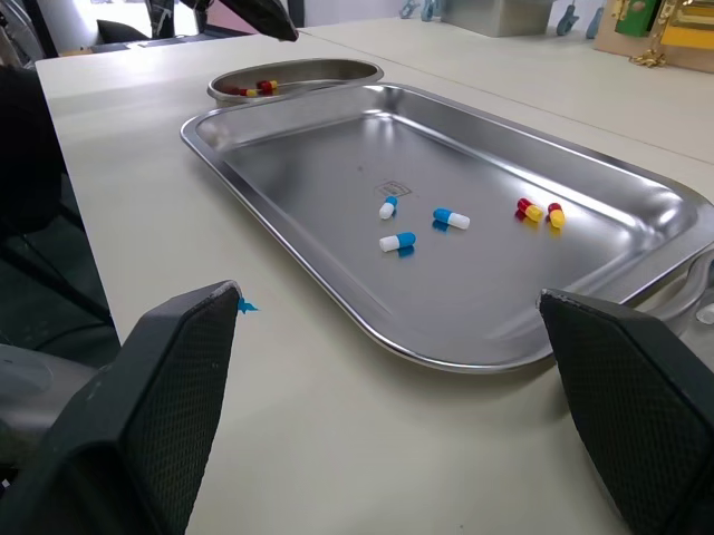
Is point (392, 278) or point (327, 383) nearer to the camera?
point (327, 383)

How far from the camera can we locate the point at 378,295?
0.679 feet

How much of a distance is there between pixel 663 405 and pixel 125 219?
11.29 inches

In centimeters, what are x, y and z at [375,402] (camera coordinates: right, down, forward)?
(0.7, 4.9, 16.2)

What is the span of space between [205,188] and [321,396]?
194mm

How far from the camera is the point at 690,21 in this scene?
0.514m

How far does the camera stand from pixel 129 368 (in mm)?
62

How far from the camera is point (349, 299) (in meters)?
0.169

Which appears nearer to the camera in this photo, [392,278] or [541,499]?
[541,499]

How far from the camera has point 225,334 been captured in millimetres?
93

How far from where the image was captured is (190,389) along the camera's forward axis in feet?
0.235

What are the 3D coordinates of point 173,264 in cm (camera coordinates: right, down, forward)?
(-9.9, -0.4, 23.4)

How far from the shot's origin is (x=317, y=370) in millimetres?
176

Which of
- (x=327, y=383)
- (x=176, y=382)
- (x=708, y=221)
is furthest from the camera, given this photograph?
(x=708, y=221)

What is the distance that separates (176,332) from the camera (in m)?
0.070

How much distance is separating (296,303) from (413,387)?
0.235ft

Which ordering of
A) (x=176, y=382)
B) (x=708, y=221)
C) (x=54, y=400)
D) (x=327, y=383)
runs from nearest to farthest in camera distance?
(x=176, y=382), (x=327, y=383), (x=708, y=221), (x=54, y=400)

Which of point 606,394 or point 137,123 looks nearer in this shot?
point 606,394

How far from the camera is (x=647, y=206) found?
247mm

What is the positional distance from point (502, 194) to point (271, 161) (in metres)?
0.169

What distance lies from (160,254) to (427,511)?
19.0 centimetres

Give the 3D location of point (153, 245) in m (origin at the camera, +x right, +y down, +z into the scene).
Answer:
(-0.117, -0.015, 0.248)

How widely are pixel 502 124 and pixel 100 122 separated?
364 millimetres
